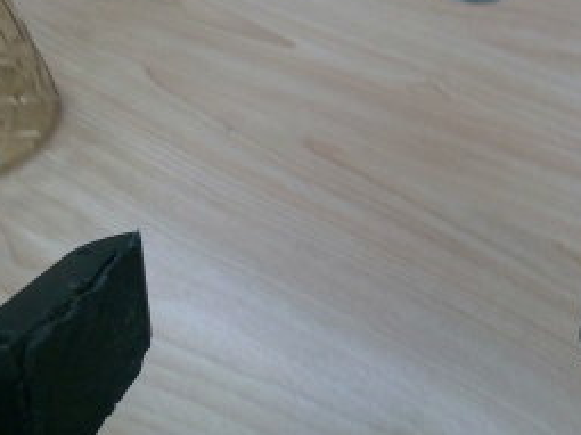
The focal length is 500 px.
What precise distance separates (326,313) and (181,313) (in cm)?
5.4

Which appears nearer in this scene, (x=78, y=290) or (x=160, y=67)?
(x=78, y=290)

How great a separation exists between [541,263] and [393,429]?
0.09 metres

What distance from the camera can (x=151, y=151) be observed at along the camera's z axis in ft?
0.74

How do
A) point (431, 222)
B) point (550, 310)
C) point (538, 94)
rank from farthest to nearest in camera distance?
point (538, 94) → point (431, 222) → point (550, 310)

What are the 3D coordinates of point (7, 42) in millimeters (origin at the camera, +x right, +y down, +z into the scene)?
(-108, -67, 197)

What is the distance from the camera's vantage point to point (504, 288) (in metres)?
0.19

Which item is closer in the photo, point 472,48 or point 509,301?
point 509,301

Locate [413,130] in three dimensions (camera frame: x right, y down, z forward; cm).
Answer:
(5.8, -4.0, 22.8)

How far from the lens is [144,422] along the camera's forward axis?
0.17 meters

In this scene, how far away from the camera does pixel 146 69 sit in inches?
9.92

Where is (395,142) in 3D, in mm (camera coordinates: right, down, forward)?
(48, -35, 225)

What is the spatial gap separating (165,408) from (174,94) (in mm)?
144

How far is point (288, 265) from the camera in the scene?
196 millimetres

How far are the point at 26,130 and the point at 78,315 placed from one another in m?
0.18

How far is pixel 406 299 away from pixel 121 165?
5.31 inches

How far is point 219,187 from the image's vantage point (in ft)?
0.70

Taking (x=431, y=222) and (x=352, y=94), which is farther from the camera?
(x=352, y=94)

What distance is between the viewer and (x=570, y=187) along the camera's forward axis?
0.21 m

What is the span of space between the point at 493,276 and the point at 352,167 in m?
0.07

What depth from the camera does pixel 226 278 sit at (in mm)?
194

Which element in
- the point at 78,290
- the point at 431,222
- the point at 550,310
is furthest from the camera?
the point at 431,222

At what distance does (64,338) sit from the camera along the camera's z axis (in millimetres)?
68
